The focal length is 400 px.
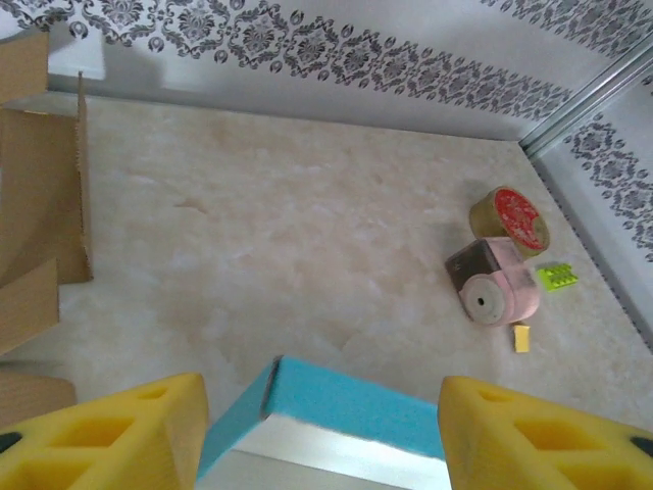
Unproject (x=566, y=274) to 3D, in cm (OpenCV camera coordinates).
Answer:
(33.7, 3.5, 54.3)

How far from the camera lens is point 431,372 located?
1.214 feet

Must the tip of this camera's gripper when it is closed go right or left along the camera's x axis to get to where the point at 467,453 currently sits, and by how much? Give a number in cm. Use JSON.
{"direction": "right", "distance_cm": 2.8}

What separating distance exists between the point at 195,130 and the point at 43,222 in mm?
160

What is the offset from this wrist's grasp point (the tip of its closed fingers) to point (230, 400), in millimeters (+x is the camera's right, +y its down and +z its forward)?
(-63, 72, 185)

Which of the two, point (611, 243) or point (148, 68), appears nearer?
point (148, 68)

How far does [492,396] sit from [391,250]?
350mm

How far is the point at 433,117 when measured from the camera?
59.4 centimetres

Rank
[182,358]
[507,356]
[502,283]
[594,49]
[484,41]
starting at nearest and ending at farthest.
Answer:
[182,358]
[502,283]
[507,356]
[484,41]
[594,49]

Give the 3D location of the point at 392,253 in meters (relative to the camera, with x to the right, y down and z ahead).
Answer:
(0.076, 0.006, 0.424)

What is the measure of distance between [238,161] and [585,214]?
24.41 inches

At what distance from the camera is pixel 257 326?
31.5cm

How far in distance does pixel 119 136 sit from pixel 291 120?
0.185 m

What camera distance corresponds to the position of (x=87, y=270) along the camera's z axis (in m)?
0.272

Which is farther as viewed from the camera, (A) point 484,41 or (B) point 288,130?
(A) point 484,41

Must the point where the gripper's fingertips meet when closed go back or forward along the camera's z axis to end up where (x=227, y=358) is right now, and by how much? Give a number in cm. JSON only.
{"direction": "forward", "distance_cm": 19.8}

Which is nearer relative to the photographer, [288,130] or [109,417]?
[109,417]

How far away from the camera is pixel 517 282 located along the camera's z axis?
1.321 ft

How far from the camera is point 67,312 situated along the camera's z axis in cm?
25.9

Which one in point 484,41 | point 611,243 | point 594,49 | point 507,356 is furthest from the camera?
point 611,243

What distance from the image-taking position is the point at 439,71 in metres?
0.512

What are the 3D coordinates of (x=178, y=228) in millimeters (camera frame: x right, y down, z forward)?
(-115, -16, 325)

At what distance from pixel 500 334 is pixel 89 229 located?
0.409 m

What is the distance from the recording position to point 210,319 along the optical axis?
11.85 inches

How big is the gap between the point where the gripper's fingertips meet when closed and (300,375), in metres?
0.081

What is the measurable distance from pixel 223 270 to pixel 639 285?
0.662 meters

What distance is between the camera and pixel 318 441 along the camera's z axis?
18.3 cm
